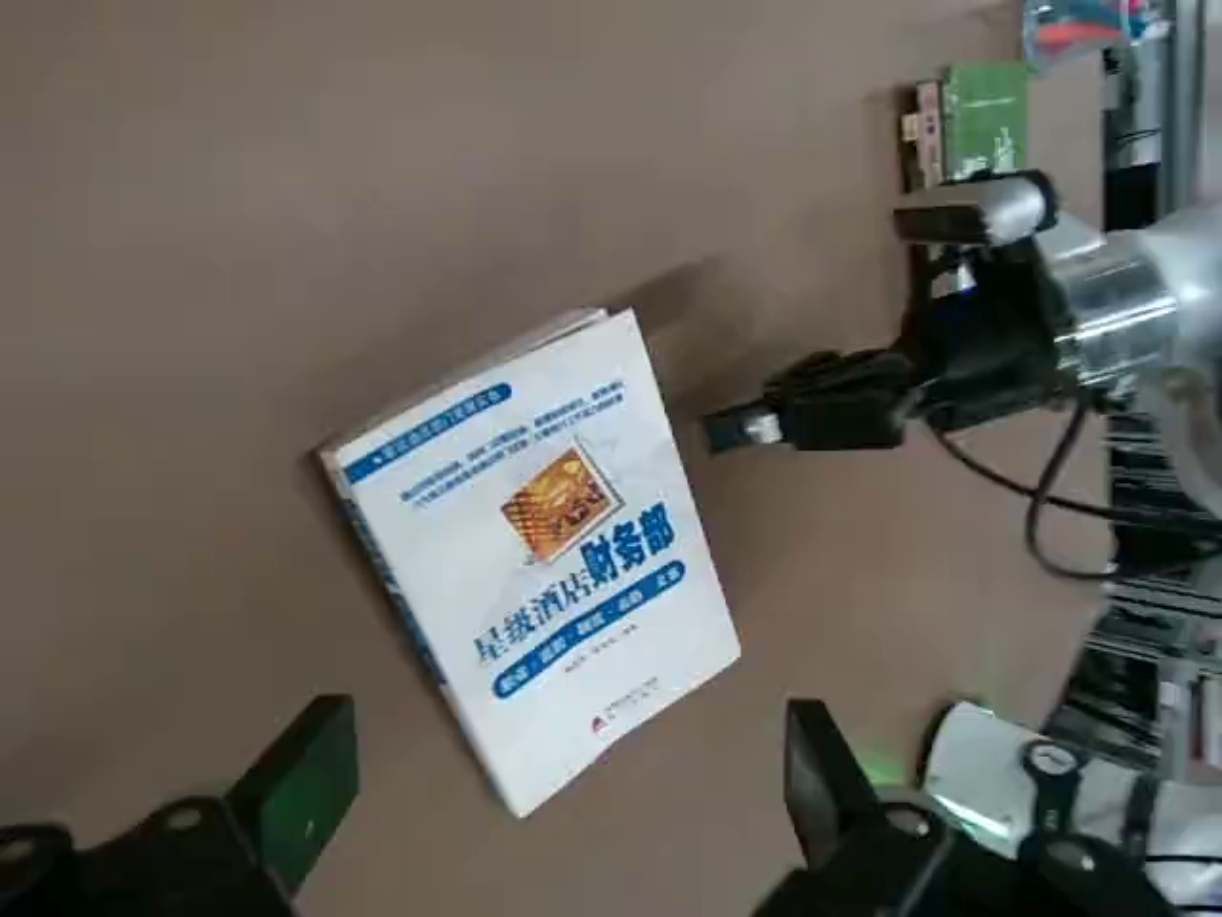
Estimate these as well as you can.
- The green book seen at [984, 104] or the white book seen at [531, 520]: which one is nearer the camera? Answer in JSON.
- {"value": "white book"}
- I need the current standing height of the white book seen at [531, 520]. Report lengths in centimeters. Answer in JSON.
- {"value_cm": 4.5}
